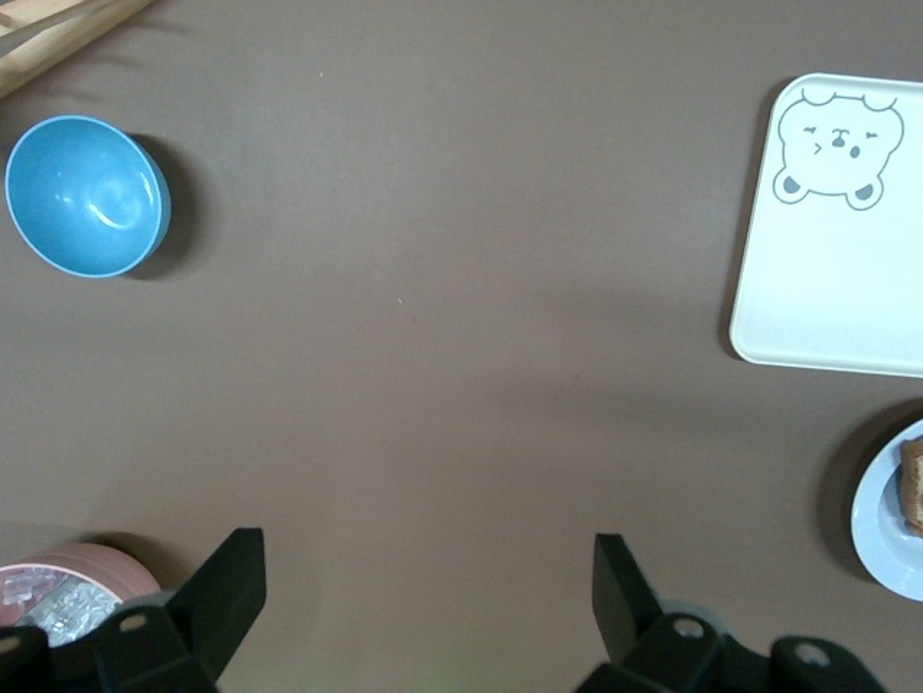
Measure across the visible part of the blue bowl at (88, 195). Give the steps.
Real size ≈ 13.2 cm
Opposite edges: (33, 248), (137, 144)
Apparent size = √((137 - 33)² + (248 - 144)²) = 147 px
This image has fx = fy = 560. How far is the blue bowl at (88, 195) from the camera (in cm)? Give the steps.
Distance = focal length · real size / apparent size = 560 · 13.2 / 147 = 50.3 cm
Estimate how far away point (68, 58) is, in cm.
50.5
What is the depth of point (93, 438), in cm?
58.4
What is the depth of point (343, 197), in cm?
52.9
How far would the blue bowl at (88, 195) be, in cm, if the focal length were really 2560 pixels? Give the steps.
Distance = focal length · real size / apparent size = 2560 · 13.2 / 147 = 229.9 cm
